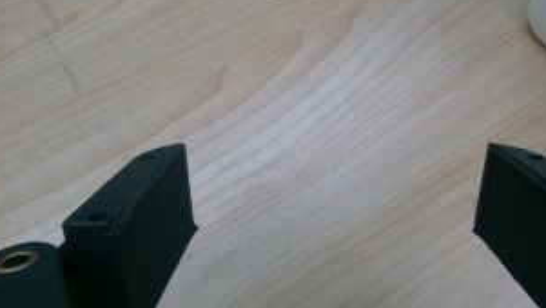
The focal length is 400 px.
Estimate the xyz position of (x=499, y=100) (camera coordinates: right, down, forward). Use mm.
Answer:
(113, -27, 188)

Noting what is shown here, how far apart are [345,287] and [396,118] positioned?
3.35 inches

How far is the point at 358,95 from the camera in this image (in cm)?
19.7

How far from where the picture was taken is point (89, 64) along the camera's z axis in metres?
0.23

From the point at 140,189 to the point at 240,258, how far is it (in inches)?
3.43

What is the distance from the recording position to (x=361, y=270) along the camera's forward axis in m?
0.15

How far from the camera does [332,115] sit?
192 millimetres

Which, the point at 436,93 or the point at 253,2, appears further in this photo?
the point at 253,2

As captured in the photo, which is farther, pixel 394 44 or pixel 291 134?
pixel 394 44

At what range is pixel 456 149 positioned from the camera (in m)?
0.18

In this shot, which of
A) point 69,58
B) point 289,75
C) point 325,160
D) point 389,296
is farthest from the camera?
point 69,58

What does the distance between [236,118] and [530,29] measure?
172mm

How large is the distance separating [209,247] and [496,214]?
0.363 feet

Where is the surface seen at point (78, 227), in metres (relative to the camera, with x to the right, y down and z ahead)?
(-0.033, 0.013, 0.070)

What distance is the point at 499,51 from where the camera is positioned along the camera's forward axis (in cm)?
20.5

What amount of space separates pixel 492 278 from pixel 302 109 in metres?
0.11

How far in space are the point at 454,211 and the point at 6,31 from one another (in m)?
0.27

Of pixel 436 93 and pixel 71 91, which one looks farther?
pixel 71 91

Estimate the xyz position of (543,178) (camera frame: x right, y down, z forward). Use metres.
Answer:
(0.056, 0.005, 0.077)

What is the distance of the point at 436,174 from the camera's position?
0.17 metres

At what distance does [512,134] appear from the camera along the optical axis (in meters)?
0.18

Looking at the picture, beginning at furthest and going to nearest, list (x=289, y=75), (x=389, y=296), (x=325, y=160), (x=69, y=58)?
(x=69, y=58) > (x=289, y=75) > (x=325, y=160) > (x=389, y=296)

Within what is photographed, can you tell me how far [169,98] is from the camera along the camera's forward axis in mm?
207
